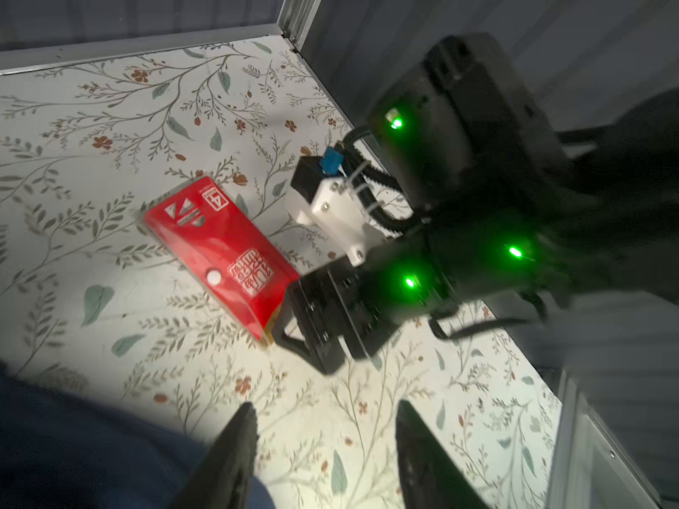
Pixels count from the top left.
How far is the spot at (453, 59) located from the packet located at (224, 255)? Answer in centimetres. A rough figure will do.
23 cm
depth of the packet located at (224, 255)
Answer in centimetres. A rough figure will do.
27 cm
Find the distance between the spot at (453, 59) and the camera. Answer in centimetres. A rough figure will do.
14 cm
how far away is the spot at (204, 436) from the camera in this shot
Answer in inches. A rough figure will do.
9 in
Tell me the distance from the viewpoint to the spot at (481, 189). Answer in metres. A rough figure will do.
0.15 m
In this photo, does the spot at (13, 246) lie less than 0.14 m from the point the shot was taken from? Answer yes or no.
no
